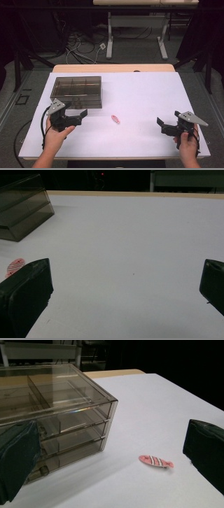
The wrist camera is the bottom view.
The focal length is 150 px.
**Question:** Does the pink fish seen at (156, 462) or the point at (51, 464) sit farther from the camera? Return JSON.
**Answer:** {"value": "pink fish seen at (156, 462)"}

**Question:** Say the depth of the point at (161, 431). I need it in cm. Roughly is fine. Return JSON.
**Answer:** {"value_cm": 35}

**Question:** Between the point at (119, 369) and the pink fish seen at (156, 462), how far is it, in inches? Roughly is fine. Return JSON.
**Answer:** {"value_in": 53}

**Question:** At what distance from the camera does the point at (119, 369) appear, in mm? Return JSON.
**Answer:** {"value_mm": 1462}

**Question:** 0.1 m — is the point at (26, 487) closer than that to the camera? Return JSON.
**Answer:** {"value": false}

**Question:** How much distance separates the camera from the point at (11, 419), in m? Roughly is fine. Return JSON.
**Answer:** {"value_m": 0.12}

